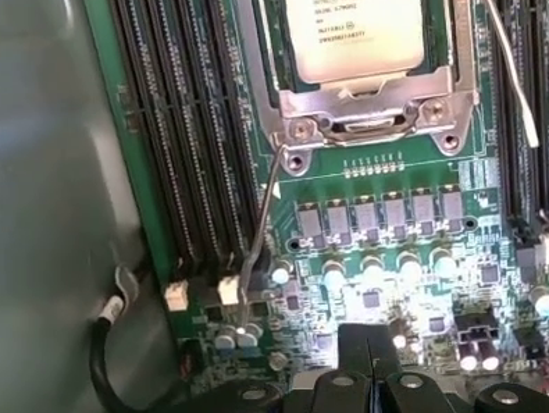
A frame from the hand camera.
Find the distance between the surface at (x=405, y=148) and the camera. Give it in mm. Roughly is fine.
about 191 mm
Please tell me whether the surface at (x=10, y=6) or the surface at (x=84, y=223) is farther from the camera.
the surface at (x=84, y=223)
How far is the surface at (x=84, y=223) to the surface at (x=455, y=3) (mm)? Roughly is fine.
about 142 mm
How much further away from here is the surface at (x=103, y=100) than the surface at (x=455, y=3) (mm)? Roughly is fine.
about 31 mm
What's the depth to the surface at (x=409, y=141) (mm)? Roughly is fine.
about 190 mm
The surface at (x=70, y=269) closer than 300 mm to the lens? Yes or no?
yes
